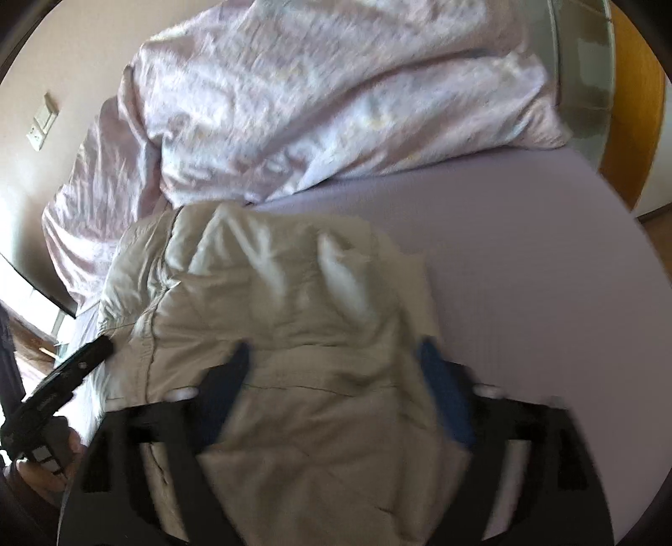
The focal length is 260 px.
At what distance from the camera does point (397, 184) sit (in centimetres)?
25.7

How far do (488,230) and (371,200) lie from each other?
0.122 meters

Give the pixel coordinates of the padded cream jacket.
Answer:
(293, 337)

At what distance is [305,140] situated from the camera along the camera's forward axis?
27.2 cm

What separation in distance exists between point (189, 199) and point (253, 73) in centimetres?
19.3

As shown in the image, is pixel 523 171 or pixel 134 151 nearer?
pixel 523 171

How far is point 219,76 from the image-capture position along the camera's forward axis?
22.1 centimetres

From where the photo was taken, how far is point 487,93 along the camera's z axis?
0.202 metres

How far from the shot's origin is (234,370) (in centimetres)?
8.0

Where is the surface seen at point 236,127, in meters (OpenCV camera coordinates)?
(-0.119, -0.179, 0.263)

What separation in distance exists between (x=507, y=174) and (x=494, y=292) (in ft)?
0.476

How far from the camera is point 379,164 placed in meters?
0.269

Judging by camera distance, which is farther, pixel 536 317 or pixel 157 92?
pixel 157 92

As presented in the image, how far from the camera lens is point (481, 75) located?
0.631 feet

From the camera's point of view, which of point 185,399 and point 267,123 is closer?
point 185,399

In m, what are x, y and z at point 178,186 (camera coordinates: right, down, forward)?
(-0.224, -0.125, 0.308)

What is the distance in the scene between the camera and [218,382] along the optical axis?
0.072 meters

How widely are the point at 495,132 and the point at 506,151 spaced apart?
1.04 inches
